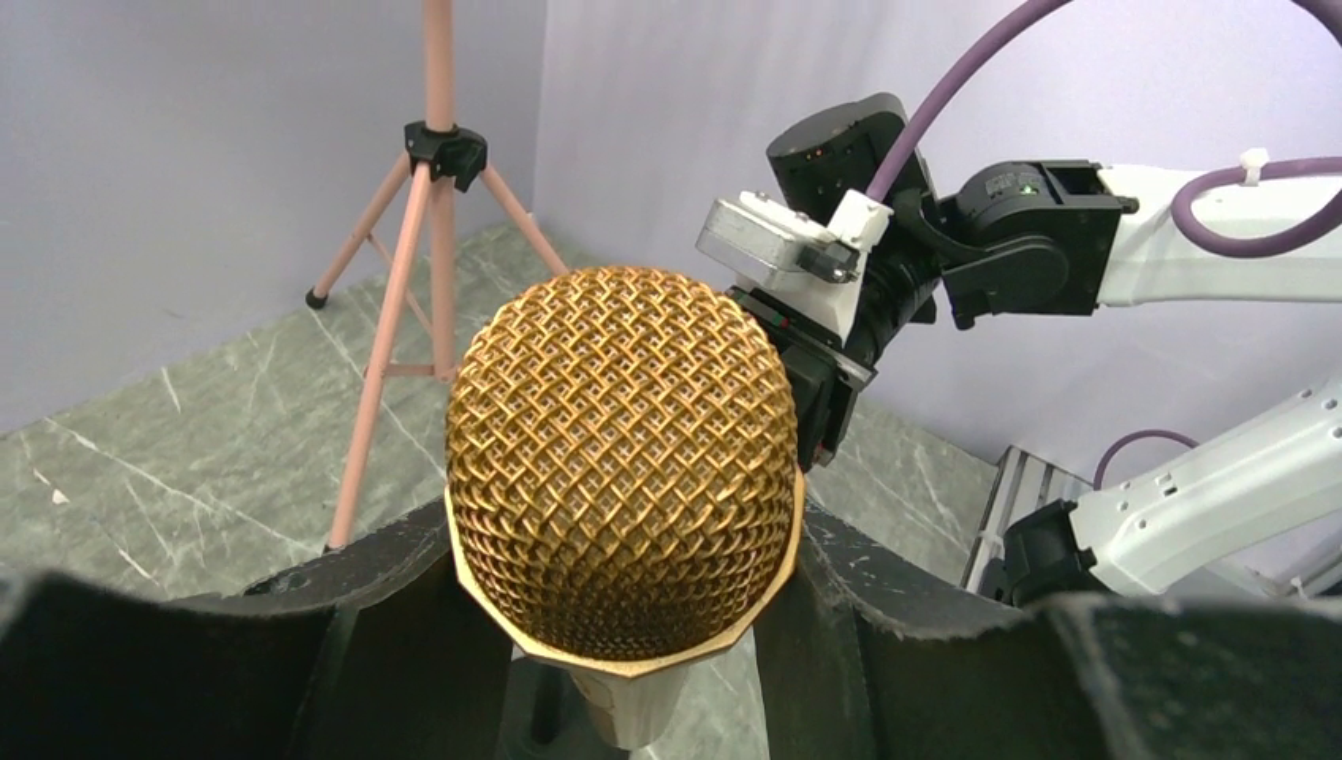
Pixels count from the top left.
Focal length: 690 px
What's the actual width across the gold microphone near 627,483? -> It's about 1.9 inches across.
The stand near 445,149 and the gold microphone near 627,483: distance? -> Roughly 18.4 inches in a straight line.
If you measured from the camera, would the stand near 445,149 or the gold microphone near 627,483 be closer? -> I'd say the gold microphone.
